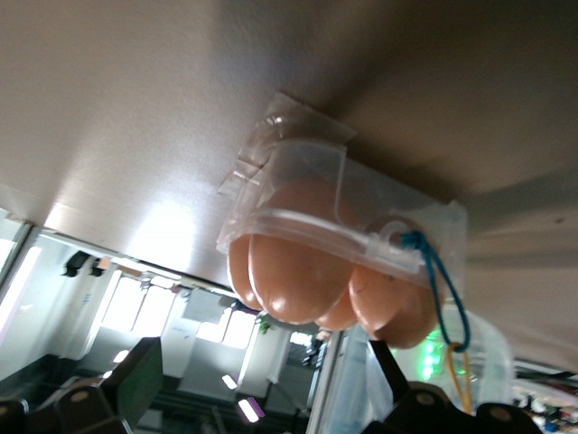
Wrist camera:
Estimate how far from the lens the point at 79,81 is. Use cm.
14.3 cm.
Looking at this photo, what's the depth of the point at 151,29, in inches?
3.9 in.
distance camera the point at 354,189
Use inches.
5.1 in.
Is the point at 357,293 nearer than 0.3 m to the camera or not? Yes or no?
Yes.
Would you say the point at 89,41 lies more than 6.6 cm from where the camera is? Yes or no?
Yes.
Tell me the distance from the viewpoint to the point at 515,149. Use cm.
10.0 cm.
